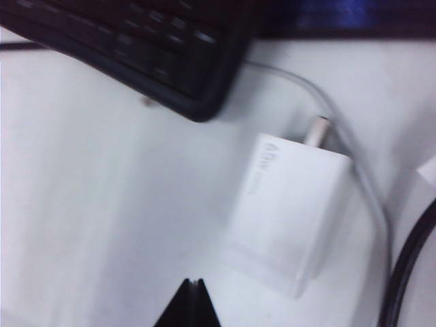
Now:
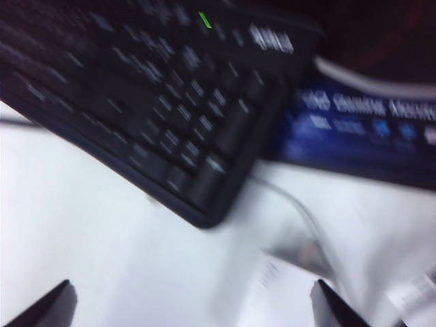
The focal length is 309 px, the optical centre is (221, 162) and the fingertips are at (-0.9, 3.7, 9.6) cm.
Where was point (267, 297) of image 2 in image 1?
[267, 181]
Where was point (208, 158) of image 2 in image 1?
[196, 31]
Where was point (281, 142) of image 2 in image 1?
[286, 10]
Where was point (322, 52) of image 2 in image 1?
out of view
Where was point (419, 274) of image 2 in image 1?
out of view
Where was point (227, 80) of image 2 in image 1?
out of view
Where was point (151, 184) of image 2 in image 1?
[140, 77]
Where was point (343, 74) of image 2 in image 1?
out of view
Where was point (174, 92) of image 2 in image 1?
out of view
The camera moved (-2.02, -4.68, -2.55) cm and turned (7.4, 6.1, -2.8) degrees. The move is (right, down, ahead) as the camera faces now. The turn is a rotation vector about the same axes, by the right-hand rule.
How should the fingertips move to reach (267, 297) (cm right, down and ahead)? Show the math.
Same point in image 1: (267, 181)
Lens distortion: small
With the camera's turn undone = (267, 181) rotated by (-7.4, -6.1, 2.8) degrees = (232, 223)
Shift in y = 223 − 297 = -74 px
Pixels from centre = 223 − 162 = 61 px
Depth = (focal length × move down − pixels from centre × move ahead) / shift = (309 × (-4.68) − 61 × (-2.55)) / (-74) = (-1446.12 − (-155.55)) / (-74) = -1290.57 / (-74) = 17.4 cm
Right of the camera = (x − centre x) × depth / focal length = (267 − 221) × 17.4 / 309 = 2.6 cm
Down from the camera = (y − centre y) × depth / focal length = (297 − 162) × 17.4 / 309 = 7.6 cm
Offset = (right, down, depth) − fingertips = (2.6, 7.6, 17.4) − (-0.9, 3.7, 9.6) = (3.5, 3.9, 7.8) cm
Between the fingers? no
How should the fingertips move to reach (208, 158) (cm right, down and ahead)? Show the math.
Same point in image 1: (196, 31)
Lens distortion: small
With the camera's turn undone = (196, 31) rotated by (-7.4, -6.1, 2.8) degrees = (170, 73)
Shift in y = 73 − 158 = -85 px
Pixels from centre = 73 − 162 = -89 px
Depth = (focal length × move down − pixels from centre × move ahead) / shift = (309 × (-4.68) − (-89) × (-2.55)) / (-85) = (-1446.12 − 226.95) / (-85) = -1673.07 / (-85) = 19.7 cm
Right of the camera = (x − centre x) × depth / focal length = (208 − 221) × 19.7 / 309 = -0.8 cm
Down from the camera = (y − centre y) × depth / focal length = (158 − 162) × 19.7 / 309 = -0.3 cm
Offset = (right, down, depth) − fingertips = (-0.8, -0.3, 19.7) − (-0.9, 3.7, 9.6) = (0.1, -4.0, 10.1) cm
Between the fingers? no
